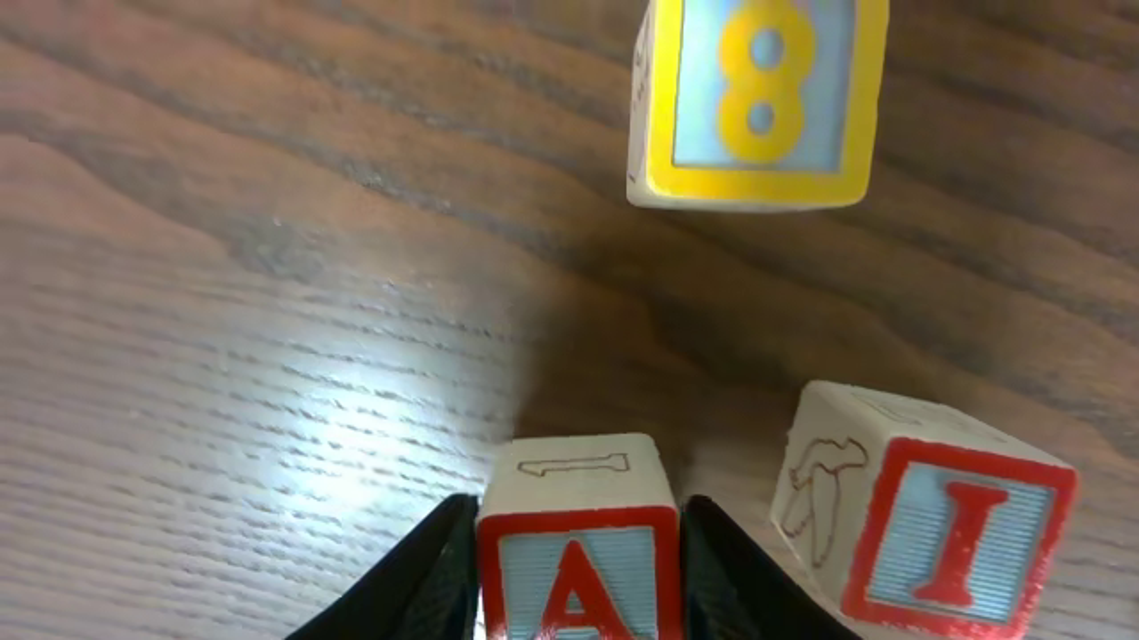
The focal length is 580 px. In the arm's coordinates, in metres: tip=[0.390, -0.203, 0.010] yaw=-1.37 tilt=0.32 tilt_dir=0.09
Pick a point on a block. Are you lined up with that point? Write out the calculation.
Block: pixel (579, 550)
Going straight down, the gripper lands at: (568, 525)
Gap right in the picture: about 0.002 m
Gap up in the picture: about 0.003 m
Picture right, in the arm's axes = (cos(yaw), sin(yaw)) = (cos(-1.37), sin(-1.37)) = (0.199, -0.980)
Picture up, in the arm's axes = (-sin(yaw), cos(yaw)) = (0.980, 0.199)
Move = gap right * picture right + gap up * picture up = 0.002 * (0.199, -0.980) + 0.003 * (0.980, 0.199) = (0.003, -0.001) m
Target = tip + move = (0.390, -0.203) + (0.003, -0.001) = (0.393, -0.204) m
Length of the move = sqrt(0.003^2 + (-0.001)^2) = 0.003 m
Lined up (within 0.02 m)? 0.003 < 0.02, so yes
